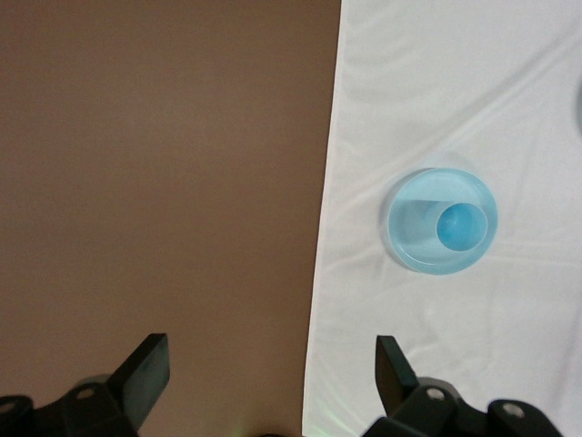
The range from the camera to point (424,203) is 599 millimeters.
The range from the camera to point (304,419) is 690 millimeters.
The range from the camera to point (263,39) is 564 millimeters.
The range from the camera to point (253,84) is 577 millimeters.
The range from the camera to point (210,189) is 612 millimeters.
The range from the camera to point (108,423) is 85 millimeters.
